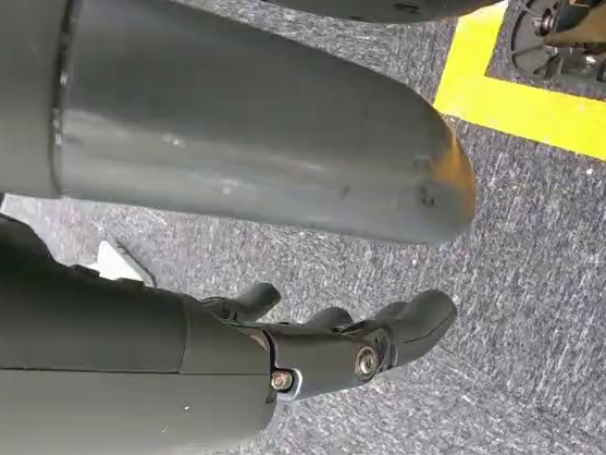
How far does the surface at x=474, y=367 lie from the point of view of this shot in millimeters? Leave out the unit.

636

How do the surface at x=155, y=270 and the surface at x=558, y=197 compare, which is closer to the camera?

surface at x=558, y=197

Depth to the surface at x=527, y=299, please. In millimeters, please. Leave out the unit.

580

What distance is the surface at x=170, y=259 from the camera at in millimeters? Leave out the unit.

1155

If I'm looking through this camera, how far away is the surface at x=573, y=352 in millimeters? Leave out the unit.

545

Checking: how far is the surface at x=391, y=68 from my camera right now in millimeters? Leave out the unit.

699

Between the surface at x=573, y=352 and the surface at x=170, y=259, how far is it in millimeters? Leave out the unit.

890

